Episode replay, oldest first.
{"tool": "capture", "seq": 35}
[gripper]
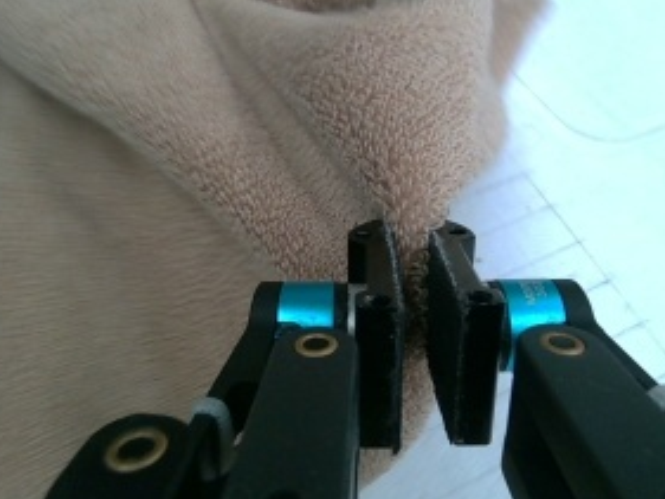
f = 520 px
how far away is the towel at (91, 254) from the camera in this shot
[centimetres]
The depth is 19.7 cm.
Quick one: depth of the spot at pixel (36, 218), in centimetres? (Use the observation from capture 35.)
That's 19.9 cm.
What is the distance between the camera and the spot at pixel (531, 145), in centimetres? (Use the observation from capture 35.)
It's roughly 23.3 cm from the lens.
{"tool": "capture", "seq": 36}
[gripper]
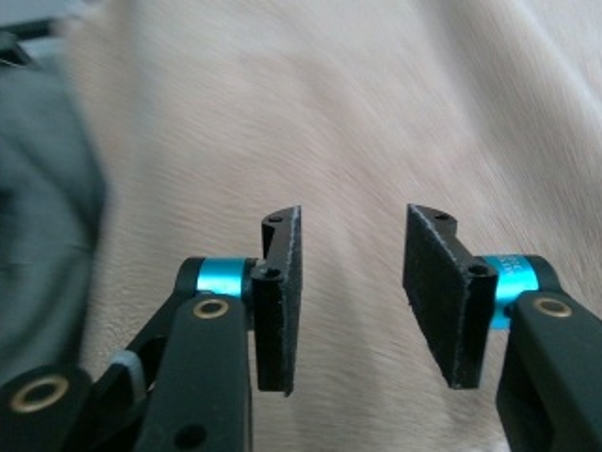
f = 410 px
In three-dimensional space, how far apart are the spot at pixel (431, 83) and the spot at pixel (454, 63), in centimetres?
Approximately 1.7 cm.
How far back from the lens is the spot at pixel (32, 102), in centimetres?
Close to 31.9 cm.
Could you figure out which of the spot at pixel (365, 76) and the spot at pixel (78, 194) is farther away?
The spot at pixel (78, 194) sits farther back.
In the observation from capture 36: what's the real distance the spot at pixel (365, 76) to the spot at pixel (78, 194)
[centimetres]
roughly 21.6 cm
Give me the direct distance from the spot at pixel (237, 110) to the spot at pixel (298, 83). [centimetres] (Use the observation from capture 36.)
About 3.5 cm, straight-line.
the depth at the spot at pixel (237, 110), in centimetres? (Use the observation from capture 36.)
Roughly 21.5 cm from the viewpoint.
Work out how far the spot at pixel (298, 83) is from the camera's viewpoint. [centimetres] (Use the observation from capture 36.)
Close to 21.8 cm.
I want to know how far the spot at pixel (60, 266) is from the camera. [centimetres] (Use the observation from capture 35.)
The spot at pixel (60, 266) sits about 19.5 cm away.
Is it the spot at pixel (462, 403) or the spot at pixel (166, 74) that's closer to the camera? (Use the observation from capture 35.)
Should be the spot at pixel (462, 403).
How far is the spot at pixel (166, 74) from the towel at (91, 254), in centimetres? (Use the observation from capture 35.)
Estimated: 7.4 cm.
